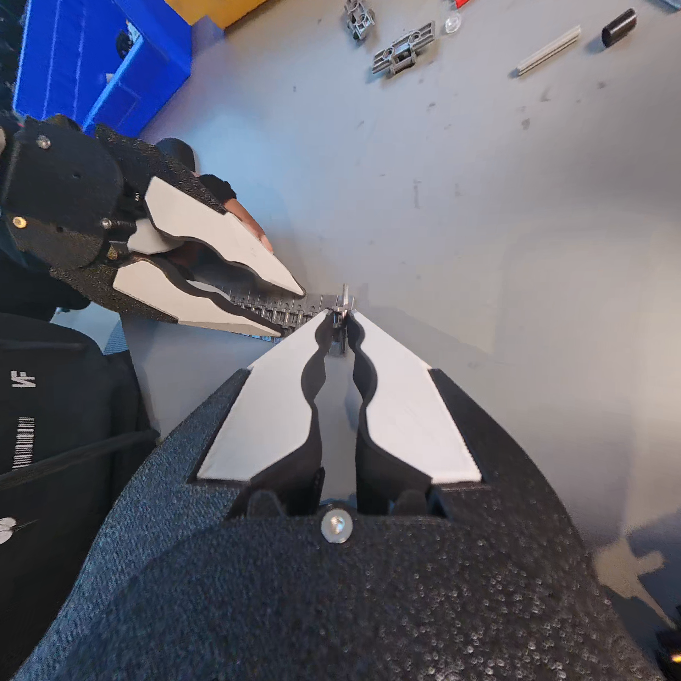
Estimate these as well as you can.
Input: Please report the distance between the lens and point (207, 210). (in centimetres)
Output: 16.3 cm
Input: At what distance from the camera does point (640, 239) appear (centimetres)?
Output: 10.8 cm
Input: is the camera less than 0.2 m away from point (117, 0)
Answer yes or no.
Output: no
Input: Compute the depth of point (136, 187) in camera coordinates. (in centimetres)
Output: 15.7 cm
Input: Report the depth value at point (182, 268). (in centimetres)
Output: 20.0 cm
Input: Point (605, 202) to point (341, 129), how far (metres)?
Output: 0.161 m
